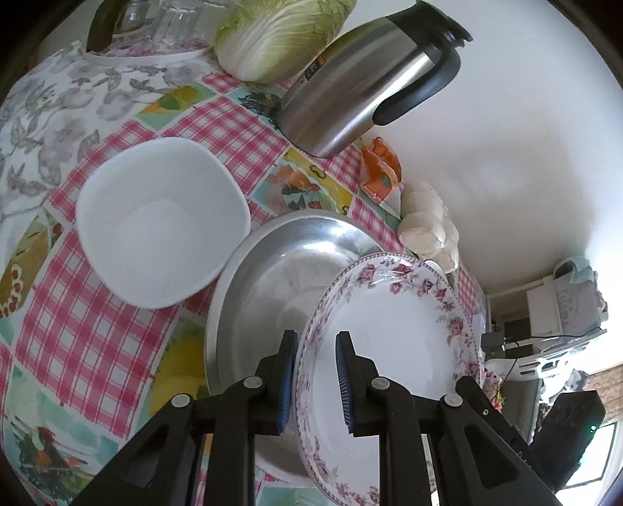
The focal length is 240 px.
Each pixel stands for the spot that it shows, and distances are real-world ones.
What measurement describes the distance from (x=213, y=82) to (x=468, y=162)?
0.508 m

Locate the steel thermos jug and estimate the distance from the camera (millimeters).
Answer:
(361, 90), 213 millimeters

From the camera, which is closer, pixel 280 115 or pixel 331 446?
pixel 331 446

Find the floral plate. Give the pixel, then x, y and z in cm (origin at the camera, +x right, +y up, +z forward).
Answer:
(389, 331), at (5.5, -4.2, 16.7)

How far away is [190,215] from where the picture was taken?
0.176 meters

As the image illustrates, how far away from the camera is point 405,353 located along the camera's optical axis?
0.172 metres

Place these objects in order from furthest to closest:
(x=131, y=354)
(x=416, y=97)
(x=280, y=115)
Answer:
(x=280, y=115) > (x=416, y=97) > (x=131, y=354)

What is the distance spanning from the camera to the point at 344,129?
27.0cm

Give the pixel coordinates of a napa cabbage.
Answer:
(280,35)

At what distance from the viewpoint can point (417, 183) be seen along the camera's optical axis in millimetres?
389

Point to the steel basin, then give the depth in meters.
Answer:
[280, 272], 0.192 meters

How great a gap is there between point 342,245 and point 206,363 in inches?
6.21

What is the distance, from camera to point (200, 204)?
16.5cm

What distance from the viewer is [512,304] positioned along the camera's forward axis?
69.8 cm

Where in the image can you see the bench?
[97, 343]

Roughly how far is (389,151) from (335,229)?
10.07 inches

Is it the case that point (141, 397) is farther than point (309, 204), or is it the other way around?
point (309, 204)

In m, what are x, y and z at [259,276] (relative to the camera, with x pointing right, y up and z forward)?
(-0.043, -0.002, 0.178)

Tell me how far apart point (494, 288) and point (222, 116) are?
948 millimetres

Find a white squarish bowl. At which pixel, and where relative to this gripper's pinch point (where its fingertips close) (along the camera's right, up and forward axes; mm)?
(159, 222), offset (-127, 77, 32)

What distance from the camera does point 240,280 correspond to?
14.7 cm

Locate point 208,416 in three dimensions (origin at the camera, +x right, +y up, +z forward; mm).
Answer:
(-36, -47, 63)

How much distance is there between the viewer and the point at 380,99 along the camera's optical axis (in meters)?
0.221
